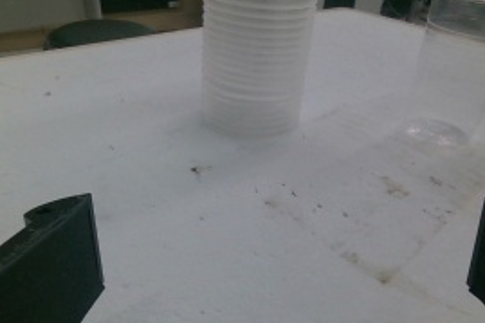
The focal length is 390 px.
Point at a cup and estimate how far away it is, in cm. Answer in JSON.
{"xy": [258, 20], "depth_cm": 22.0}
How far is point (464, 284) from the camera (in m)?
0.174
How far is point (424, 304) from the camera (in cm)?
16.4
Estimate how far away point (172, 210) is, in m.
0.199
